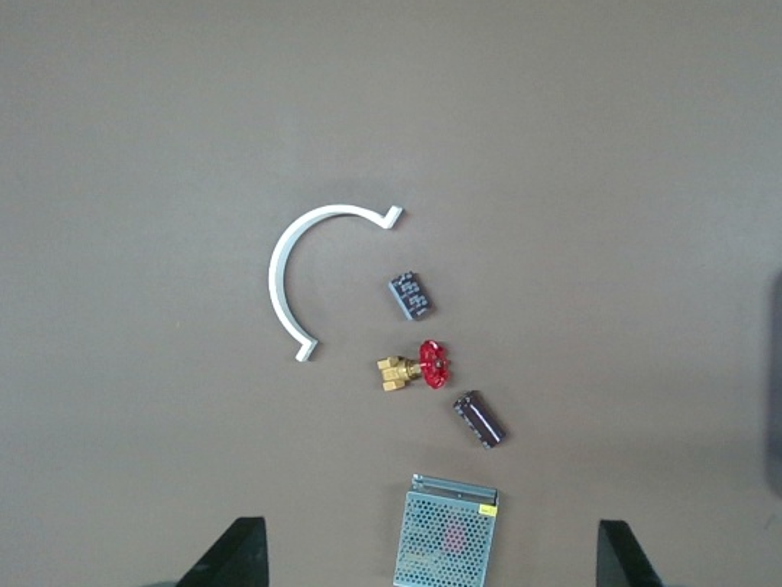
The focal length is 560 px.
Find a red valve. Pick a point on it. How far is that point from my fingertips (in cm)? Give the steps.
Where the fingertips would meet: at (431, 550), depth: about 16.4 cm
Red valve: at (435, 365), depth: about 58.5 cm
Forward = object depth - fingertip depth = 58.5 - 16.4 = 42.1 cm
Right of the fingertips: about -2.2 cm
Down from the fingertips: about -3.5 cm
Distance = sqrt(forward^2 + right^2 + down^2) = sqrt(42.1^2 + (-2.2)^2 + (-3.5)^2) = 42.3 cm
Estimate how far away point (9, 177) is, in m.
0.634
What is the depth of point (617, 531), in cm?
14.1
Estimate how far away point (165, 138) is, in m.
0.621
